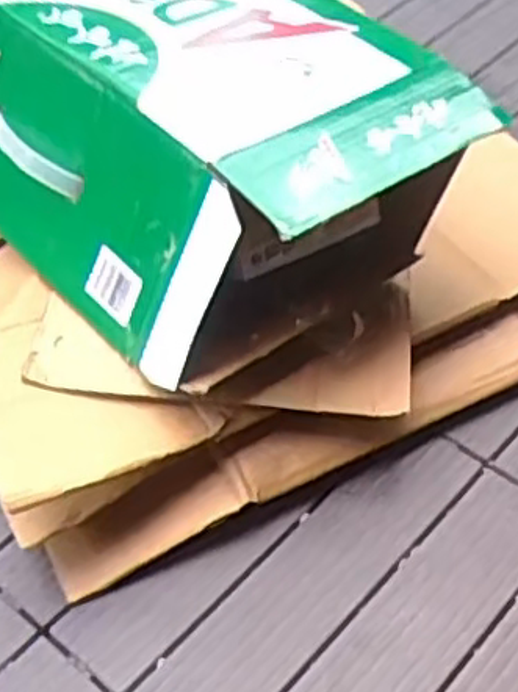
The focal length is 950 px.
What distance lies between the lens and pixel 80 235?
692mm

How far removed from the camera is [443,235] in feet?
2.43

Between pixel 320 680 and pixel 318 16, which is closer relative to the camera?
pixel 320 680

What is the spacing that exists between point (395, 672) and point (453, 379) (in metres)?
0.22

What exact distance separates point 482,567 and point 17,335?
0.36 m

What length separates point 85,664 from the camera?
593 mm

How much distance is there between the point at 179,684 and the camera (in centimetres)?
57.9

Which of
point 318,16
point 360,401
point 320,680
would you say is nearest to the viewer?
point 320,680

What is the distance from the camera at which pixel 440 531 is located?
25.25 inches

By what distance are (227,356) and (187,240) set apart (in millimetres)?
84

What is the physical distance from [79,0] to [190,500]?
39.0 cm

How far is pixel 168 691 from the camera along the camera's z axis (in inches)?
22.73

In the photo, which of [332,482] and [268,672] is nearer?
[268,672]

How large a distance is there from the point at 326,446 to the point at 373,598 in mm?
109

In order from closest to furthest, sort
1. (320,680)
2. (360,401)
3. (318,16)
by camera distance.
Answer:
(320,680) → (360,401) → (318,16)

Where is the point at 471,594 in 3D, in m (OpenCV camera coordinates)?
(0.139, 0.162, 0.610)

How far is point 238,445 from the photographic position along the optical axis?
654 mm

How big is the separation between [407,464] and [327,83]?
10.84 inches

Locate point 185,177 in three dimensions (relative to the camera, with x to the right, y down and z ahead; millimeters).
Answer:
(-46, -106, 612)

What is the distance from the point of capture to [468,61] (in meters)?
1.11

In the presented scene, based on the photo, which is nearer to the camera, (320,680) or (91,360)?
(320,680)

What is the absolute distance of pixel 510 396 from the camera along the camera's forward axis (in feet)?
2.31

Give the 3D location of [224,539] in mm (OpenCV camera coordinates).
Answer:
(-23, 131, 644)
